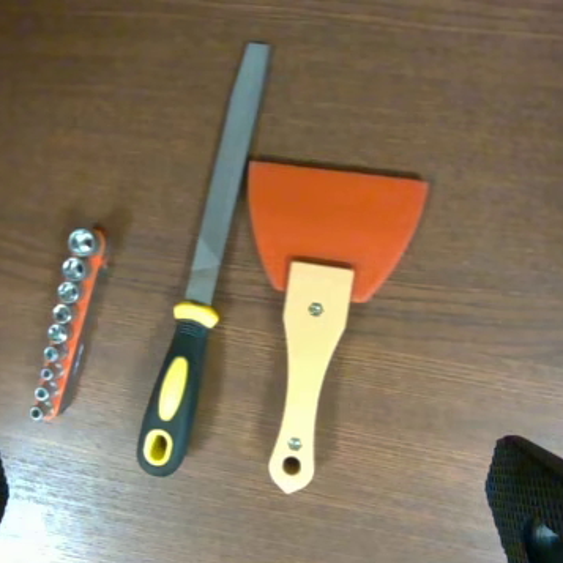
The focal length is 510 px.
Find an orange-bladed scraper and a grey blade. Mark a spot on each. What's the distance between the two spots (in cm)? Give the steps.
Orange-bladed scraper: at (335, 218), depth ≈ 28.2 cm
Grey blade: at (246, 93), depth ≈ 29.3 cm
Difference in the image plane ≈ 8.8 cm
Depth difference = 29.3 - 28.2 = 1.1 cm
Distance = √(difference in the image plane² + depth difference²) = √(8.8² + 1.1²) = 8.9 cm
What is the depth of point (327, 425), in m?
0.296
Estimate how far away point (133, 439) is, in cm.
31.6
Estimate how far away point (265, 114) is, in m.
0.294
